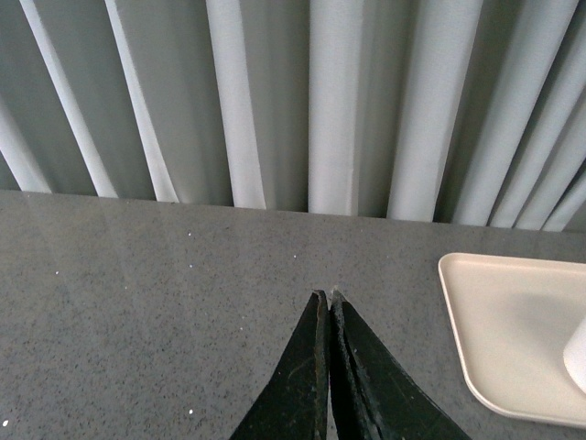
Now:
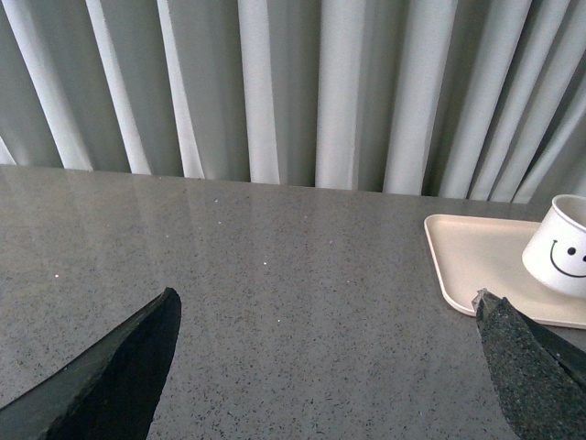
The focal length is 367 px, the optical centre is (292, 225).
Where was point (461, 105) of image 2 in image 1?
[483, 118]
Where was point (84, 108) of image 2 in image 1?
[35, 123]
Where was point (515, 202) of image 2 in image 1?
[547, 229]
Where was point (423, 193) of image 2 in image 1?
[435, 220]
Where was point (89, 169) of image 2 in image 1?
[47, 191]
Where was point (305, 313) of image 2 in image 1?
hidden
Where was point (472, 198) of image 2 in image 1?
[494, 225]
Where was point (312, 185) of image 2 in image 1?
[305, 210]
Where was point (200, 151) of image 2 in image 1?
[170, 174]
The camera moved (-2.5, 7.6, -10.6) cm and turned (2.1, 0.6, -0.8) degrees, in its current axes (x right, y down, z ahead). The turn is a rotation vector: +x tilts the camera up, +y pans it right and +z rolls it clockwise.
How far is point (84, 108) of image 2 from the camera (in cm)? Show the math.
Match in image 1: (35, 123)
Lens distortion: small
With the camera's turn undone = (35, 123) rotated by (-2.1, -0.6, 0.8) degrees = (33, 133)
Shift in x = 33 − 84 = -51 px
Pixels from centre = 33 − 292 = -259 px
Depth = (focal length × move right − pixels from centre × move ahead) ÷ shift = (367 × (-2.5) − (-259) × (-10.6)) ÷ (-51) = (-917.5 − 2745.4) ÷ (-51) = -3662.9 ÷ (-51) = 71.8 cm
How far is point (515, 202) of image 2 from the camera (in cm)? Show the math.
Match in image 1: (547, 229)
Lens distortion: small
With the camera's turn undone = (547, 229) rotated by (-2.1, -0.6, 0.8) degrees = (541, 246)
Shift in y = 246 − 202 = 44 px
Pixels from centre = 246 − 225 = 21 px
Depth = (focal length × move down − pixels from centre × move ahead) ÷ shift = (367 × 7.6 − 21 × (-10.6)) ÷ 44 = (2789.2 − (-222.6)) ÷ 44 = 3011.8 ÷ 44 = 68.5 cm
